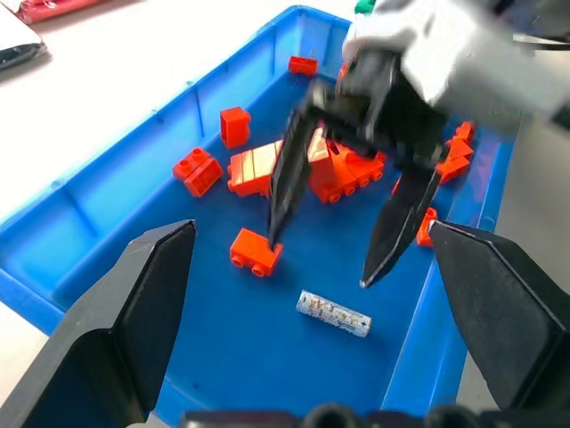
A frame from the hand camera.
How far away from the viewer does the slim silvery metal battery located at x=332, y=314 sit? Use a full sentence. The slim silvery metal battery located at x=332, y=314 lies at roughly 7.8 inches from the camera.
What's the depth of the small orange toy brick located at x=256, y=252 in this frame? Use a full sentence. From where the picture was taken, the small orange toy brick located at x=256, y=252 is about 8.3 inches away.
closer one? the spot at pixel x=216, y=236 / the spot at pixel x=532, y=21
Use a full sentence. Of the spot at pixel x=216, y=236 and the spot at pixel x=532, y=21, nearest the camera position is the spot at pixel x=532, y=21.
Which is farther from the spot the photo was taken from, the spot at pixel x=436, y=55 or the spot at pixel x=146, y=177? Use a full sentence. In this photo, of the spot at pixel x=436, y=55 and the spot at pixel x=146, y=177, the more distant one is the spot at pixel x=146, y=177.
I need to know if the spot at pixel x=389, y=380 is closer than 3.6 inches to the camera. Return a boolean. false
